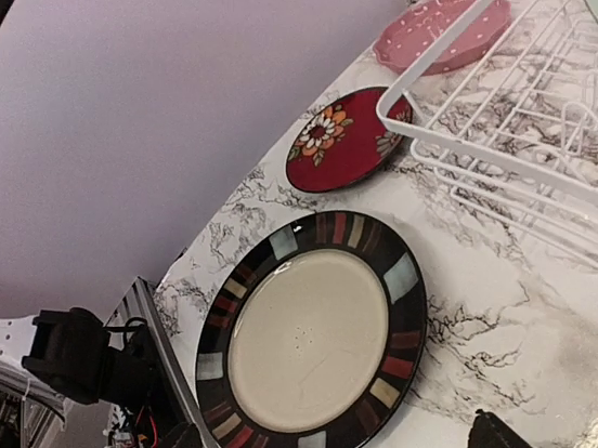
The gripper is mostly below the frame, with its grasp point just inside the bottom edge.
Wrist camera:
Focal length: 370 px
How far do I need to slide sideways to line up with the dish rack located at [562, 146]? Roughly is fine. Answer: 8 in to the right, more or less.
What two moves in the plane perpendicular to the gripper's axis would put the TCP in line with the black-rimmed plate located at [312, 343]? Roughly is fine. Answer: The gripper should go 1 in to the left and 5 in down.
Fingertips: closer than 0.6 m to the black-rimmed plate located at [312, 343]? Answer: yes
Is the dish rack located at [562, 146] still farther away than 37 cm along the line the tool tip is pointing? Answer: no
